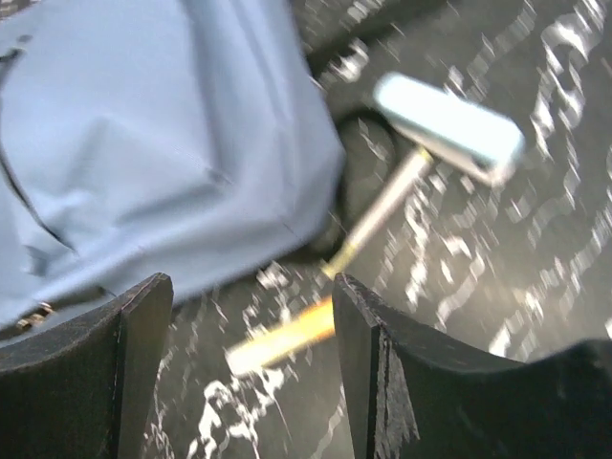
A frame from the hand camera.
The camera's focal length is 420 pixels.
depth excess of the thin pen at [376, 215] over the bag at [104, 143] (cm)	8
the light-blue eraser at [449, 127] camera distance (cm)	29
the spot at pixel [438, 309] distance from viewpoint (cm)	32
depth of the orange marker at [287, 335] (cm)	33
